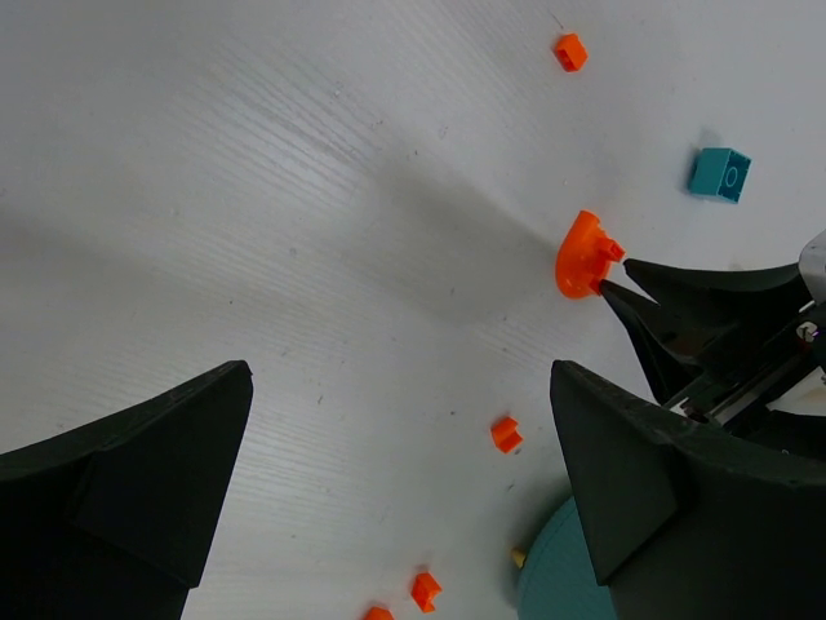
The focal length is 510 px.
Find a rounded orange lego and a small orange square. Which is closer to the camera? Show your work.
Rounded orange lego: at (586, 255), depth ≈ 30.4 cm
Small orange square: at (572, 54), depth ≈ 25.9 cm
Comparison: 25.9 < 30.4
Answer: small orange square
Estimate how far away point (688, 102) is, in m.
0.327
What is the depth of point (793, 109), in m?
0.398
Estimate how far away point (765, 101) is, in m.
0.374
